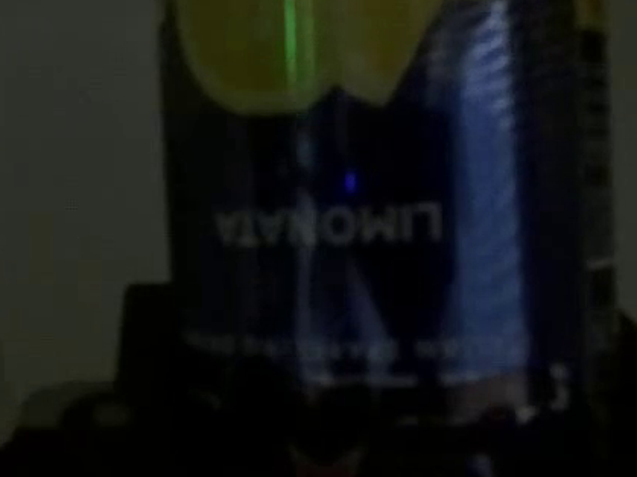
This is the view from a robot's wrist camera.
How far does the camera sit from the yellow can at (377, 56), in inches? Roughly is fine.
5 in

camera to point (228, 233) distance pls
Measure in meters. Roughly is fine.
0.13 m

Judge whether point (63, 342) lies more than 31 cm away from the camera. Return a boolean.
True

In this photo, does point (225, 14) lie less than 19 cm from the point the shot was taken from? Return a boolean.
True

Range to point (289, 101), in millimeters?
130 mm

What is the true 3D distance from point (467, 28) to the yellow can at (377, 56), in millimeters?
11 mm

